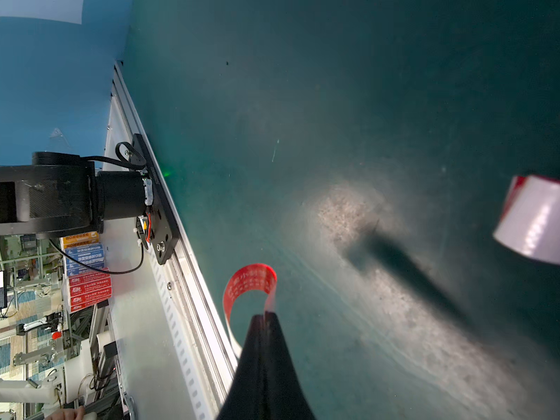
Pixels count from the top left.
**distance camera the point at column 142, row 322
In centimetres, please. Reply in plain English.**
The estimated depth of the point at column 142, row 322 from the camera is 41.9 centimetres.

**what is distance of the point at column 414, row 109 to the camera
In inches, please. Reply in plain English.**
The point at column 414, row 109 has a depth from the camera of 4.4 inches.

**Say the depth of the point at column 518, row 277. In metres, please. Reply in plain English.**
The point at column 518, row 277 appears at a camera distance of 0.096 metres.

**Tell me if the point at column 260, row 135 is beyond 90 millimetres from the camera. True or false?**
true

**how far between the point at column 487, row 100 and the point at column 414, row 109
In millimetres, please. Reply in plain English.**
distance from the point at column 487, row 100 to the point at column 414, row 109 is roughly 24 millimetres

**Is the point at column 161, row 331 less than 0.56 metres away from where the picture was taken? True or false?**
true

